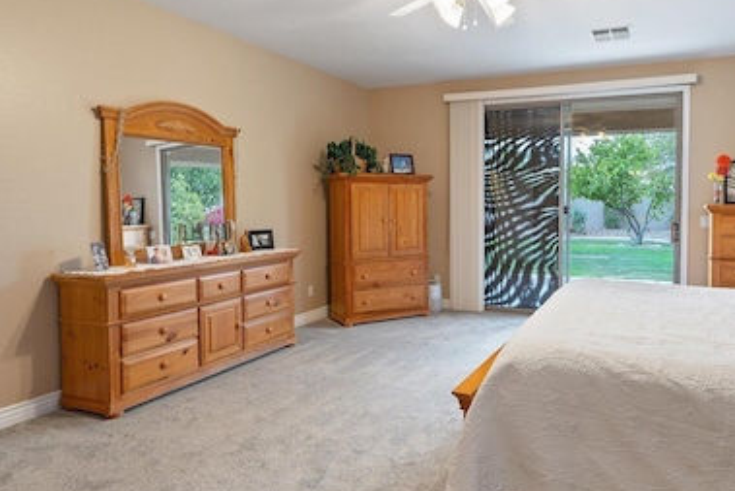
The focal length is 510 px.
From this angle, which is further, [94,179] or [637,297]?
[94,179]

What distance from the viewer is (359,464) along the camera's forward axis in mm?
2481

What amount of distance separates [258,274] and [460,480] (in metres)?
2.81

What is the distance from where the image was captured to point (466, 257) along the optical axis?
565cm

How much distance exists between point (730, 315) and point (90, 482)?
2.95 meters

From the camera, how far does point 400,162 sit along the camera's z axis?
5.61 metres

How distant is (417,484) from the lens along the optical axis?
2.28 metres

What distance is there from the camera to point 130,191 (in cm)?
374

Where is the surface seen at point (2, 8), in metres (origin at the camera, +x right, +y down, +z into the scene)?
(-1.91, -1.29, 3.06)

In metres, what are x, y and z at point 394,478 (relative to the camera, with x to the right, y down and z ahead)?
(0.14, 1.02, 2.34)

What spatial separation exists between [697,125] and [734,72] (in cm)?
55

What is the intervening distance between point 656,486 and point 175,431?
2401 millimetres

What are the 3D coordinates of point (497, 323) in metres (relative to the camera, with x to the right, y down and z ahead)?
(1.33, 0.76, 5.02)

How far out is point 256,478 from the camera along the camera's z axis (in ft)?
8.00

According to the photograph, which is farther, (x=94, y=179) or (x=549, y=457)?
(x=94, y=179)

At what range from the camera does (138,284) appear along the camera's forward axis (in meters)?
3.34

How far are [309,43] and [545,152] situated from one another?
8.71ft

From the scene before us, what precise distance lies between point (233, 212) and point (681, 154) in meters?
4.14

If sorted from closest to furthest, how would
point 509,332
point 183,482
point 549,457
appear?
1. point 549,457
2. point 183,482
3. point 509,332

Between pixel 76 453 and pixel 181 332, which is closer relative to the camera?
pixel 76 453

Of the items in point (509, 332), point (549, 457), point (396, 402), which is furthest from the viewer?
point (509, 332)

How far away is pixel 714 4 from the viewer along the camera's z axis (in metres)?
3.04

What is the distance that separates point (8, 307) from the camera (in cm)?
320
